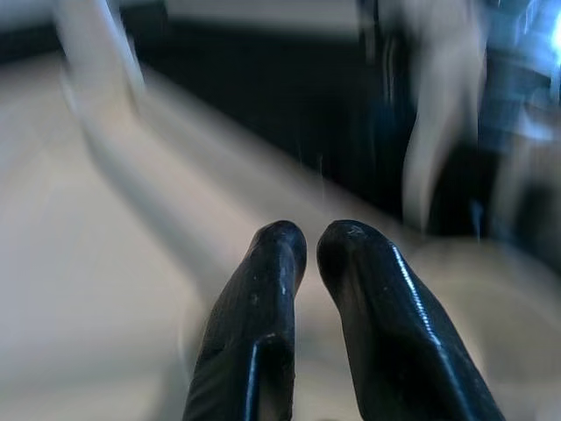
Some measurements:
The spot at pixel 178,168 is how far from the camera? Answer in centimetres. 20.7 centimetres
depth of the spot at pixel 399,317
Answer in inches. 2.4 inches
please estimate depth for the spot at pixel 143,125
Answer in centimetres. 24.3 centimetres
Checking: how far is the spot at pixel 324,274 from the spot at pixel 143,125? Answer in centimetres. 19.8 centimetres
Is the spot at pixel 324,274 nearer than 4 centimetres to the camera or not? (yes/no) no
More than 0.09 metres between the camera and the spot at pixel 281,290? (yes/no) no
